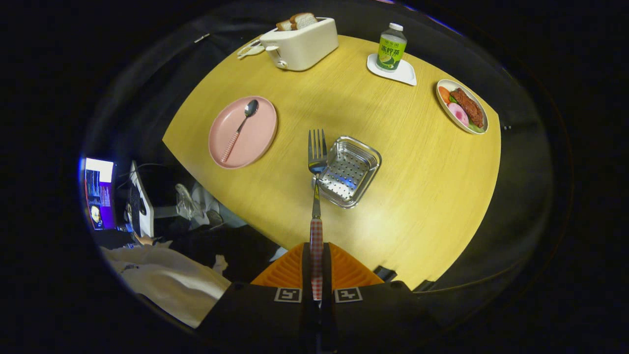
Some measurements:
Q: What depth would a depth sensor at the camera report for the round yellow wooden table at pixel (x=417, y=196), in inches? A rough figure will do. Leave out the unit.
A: 11
